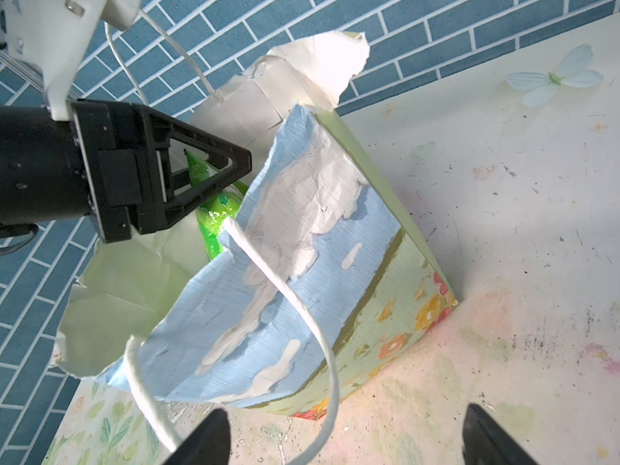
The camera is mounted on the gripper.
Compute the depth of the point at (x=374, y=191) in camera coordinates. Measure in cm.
20.4 cm
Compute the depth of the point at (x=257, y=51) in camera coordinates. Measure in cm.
59.9 cm
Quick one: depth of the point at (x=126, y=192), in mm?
181 mm
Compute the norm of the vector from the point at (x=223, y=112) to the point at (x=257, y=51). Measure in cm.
38.2 cm
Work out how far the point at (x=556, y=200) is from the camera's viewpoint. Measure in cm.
32.6 cm
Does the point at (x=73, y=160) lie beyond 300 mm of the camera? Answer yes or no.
No
